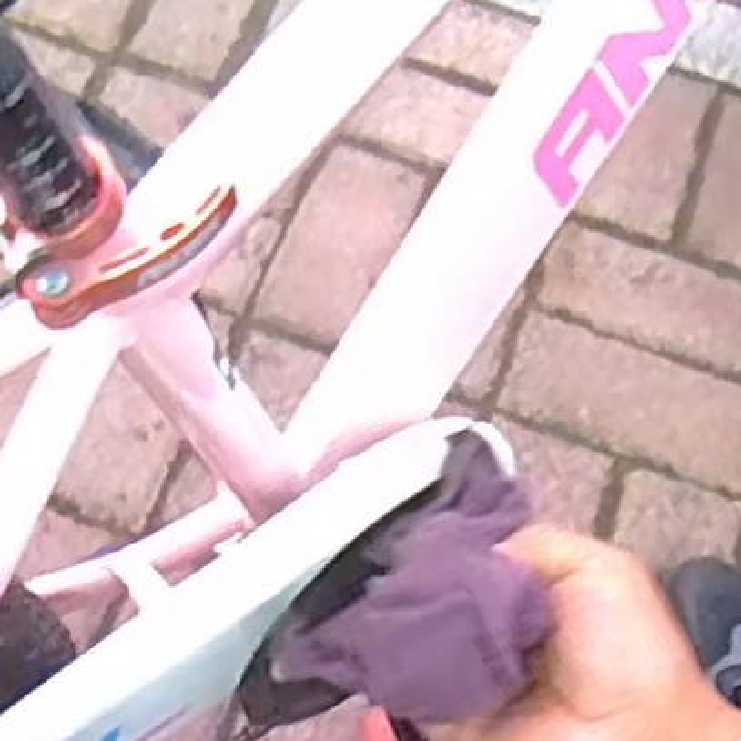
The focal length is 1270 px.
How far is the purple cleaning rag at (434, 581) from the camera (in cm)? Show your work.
Endpoints: (489, 444), (282, 678)
Actual span ≈ 12.1 cm
Apparent span = sqrt((489 - 282)^2 + (678 - 444)^2) = 312 px
Depth = focal length * actual span / apparent span = 1270 * 12.1 / 312 = 49.3 cm
